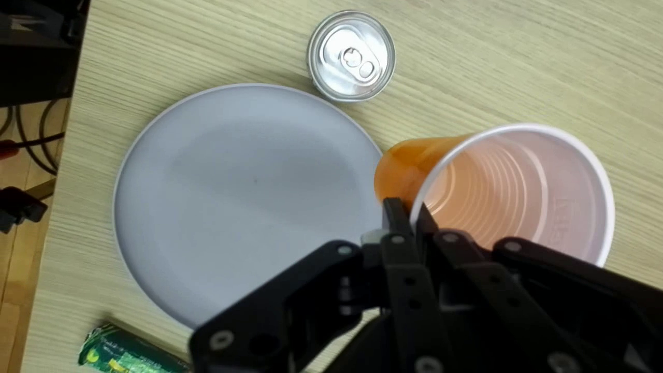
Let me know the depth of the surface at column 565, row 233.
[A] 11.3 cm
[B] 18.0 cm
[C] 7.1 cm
B
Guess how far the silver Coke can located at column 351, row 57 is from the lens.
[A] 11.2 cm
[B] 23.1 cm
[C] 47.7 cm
B
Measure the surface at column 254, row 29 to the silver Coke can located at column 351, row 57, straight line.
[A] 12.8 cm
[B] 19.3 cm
A
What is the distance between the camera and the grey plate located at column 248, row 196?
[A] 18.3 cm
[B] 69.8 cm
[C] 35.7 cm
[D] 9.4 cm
C
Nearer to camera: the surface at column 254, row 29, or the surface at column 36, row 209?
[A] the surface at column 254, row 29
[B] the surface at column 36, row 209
A
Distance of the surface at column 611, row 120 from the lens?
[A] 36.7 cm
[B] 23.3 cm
A
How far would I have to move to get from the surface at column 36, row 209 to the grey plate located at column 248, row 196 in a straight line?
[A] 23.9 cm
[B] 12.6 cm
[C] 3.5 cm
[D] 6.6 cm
A
